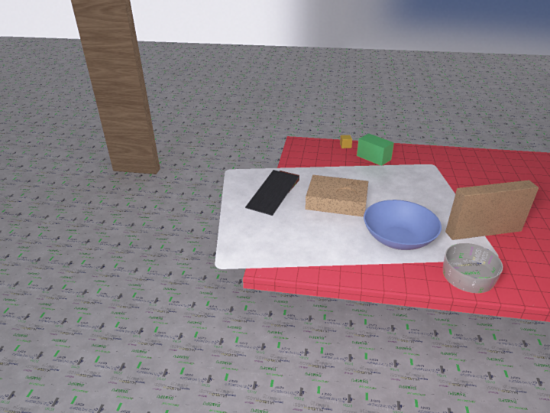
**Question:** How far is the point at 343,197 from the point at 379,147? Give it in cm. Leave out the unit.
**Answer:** 24.1

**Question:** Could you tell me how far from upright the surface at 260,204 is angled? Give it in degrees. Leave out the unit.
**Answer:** 81

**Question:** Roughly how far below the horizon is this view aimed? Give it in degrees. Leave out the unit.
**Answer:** 35

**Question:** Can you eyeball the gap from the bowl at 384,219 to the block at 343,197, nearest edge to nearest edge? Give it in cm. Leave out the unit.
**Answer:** 1.9

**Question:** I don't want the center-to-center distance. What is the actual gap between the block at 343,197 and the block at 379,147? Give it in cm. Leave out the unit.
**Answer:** 14.9

